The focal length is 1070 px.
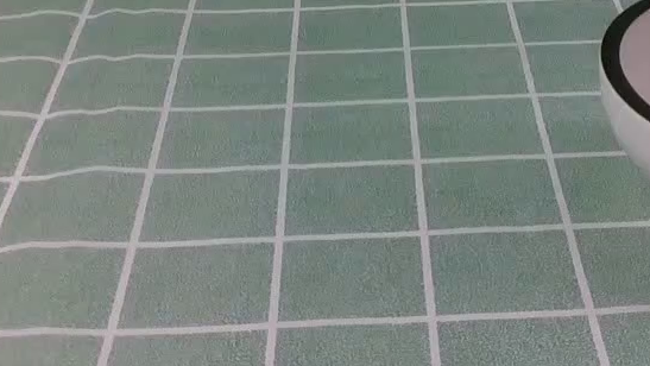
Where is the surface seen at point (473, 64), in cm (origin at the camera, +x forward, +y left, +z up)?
(44.0, -6.2, 4.9)

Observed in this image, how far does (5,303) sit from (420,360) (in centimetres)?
13.2

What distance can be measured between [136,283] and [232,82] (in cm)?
11.8

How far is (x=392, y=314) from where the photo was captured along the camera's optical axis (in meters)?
0.332

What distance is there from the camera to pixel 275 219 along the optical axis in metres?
0.372

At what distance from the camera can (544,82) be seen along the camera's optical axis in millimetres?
425

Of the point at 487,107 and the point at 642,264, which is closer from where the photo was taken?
the point at 642,264

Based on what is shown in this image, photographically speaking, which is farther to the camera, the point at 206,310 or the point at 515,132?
the point at 515,132

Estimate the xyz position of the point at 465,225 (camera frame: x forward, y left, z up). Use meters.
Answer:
(0.362, -0.047, -0.014)

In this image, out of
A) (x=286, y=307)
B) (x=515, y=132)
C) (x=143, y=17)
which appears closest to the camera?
(x=286, y=307)

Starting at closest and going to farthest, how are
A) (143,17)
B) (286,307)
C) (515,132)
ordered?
1. (286,307)
2. (515,132)
3. (143,17)

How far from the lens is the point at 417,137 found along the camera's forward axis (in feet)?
1.322

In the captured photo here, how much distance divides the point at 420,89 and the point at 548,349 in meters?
0.145

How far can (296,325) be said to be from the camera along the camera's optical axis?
0.332m

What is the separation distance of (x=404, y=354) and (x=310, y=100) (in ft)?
0.461

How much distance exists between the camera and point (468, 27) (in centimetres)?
46.2

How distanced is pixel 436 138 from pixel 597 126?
6.1 centimetres

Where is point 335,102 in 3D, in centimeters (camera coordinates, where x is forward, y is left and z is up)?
(42.5, -0.4, 3.2)

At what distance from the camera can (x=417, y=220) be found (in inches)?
14.37

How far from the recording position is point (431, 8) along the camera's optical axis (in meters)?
0.478

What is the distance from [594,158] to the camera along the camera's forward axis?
0.384 meters

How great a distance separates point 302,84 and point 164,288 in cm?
12.1
